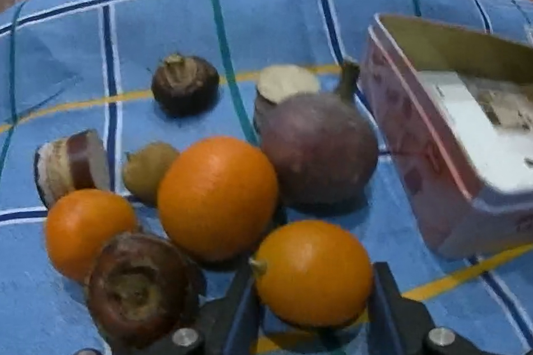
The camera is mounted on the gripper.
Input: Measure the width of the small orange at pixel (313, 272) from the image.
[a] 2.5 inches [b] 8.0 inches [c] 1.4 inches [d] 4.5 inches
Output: [c]
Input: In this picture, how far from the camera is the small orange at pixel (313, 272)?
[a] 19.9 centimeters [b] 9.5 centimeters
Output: [b]
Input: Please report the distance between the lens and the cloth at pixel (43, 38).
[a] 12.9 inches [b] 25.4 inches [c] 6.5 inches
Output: [c]
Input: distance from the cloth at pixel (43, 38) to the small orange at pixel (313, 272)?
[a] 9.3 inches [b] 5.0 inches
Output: [a]
